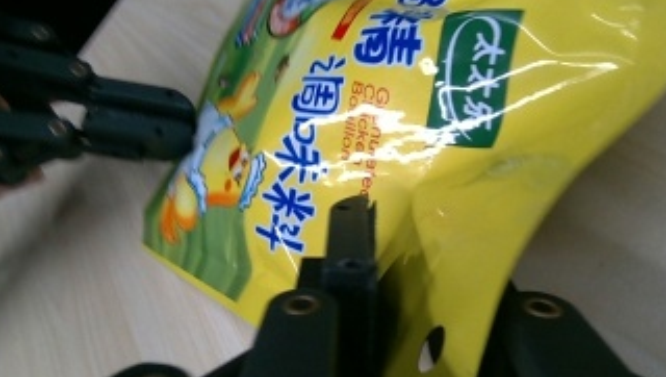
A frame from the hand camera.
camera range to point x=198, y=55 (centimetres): 26
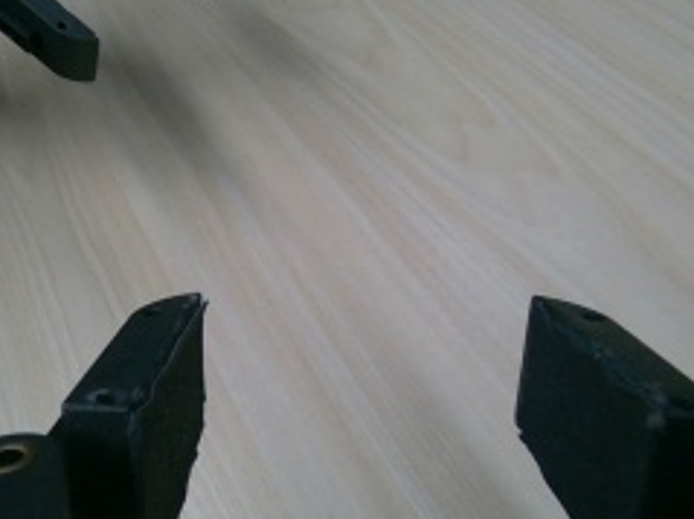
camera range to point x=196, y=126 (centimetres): 31
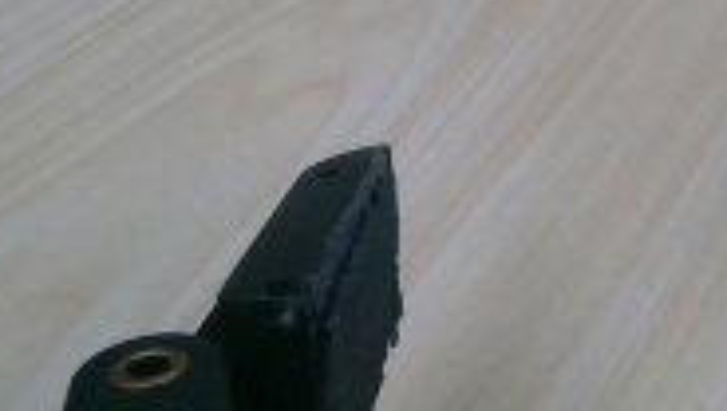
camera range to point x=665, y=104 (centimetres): 23
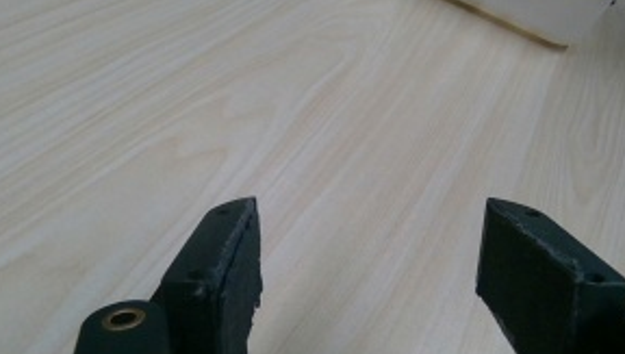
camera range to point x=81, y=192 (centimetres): 19
